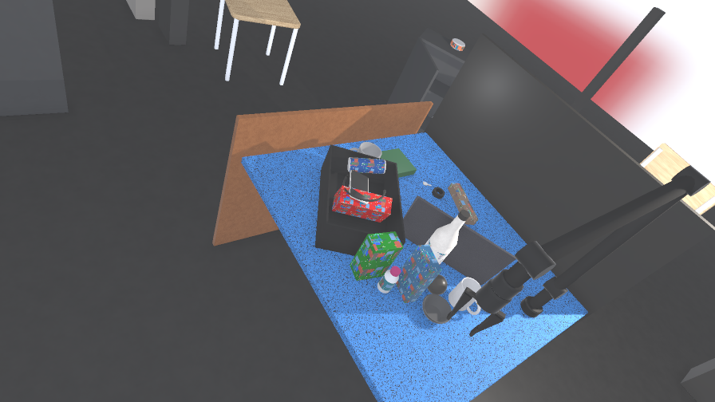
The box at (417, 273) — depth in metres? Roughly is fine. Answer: 1.2 m.
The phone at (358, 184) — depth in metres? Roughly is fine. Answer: 1.4 m.
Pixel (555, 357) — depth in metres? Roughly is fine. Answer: 2.2 m.
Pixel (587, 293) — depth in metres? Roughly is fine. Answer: 1.6 m.
